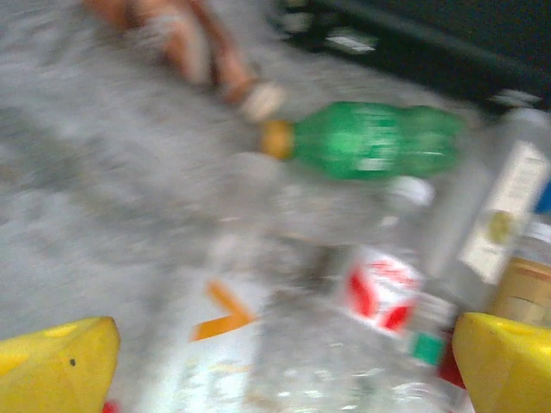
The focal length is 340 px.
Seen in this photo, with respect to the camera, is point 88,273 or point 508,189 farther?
point 508,189

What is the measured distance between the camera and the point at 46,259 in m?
0.234

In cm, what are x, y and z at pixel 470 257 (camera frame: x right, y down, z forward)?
(14.4, 3.8, 25.3)

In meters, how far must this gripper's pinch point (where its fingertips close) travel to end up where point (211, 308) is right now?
0.118

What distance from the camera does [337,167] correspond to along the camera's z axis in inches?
9.87

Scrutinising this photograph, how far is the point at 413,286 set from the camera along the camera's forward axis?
234 mm

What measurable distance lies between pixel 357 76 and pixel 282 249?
17.6cm

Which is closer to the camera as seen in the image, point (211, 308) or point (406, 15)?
point (211, 308)

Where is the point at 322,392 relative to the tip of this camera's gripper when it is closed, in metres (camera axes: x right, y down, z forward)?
(0.033, 0.115, 0.178)

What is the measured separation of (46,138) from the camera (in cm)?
24.3

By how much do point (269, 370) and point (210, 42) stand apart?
0.248 meters

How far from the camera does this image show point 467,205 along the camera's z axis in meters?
0.266

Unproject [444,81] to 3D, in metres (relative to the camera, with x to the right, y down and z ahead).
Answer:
(0.154, -0.118, 0.313)

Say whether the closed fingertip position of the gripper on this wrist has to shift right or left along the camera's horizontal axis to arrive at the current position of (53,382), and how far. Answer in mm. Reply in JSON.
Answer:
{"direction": "left", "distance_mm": 48}

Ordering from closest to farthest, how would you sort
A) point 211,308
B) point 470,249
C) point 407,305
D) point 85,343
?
point 85,343 < point 211,308 < point 407,305 < point 470,249

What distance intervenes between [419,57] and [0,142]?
331 mm

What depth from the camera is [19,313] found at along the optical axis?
0.226 meters

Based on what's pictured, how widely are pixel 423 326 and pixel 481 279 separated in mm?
58

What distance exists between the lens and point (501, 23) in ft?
0.929

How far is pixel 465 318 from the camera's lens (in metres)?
0.088

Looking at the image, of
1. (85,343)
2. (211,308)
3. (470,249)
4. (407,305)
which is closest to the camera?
(85,343)

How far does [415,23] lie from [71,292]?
32.5cm

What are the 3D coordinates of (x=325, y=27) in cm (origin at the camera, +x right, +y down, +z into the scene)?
(3.6, -14.2, 26.5)

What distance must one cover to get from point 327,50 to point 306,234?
16.0 cm

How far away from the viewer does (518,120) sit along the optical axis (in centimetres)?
30.7

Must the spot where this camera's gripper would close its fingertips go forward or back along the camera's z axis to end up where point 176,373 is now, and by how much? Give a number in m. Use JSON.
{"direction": "forward", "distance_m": 0.100}

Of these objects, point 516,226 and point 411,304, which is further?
point 516,226
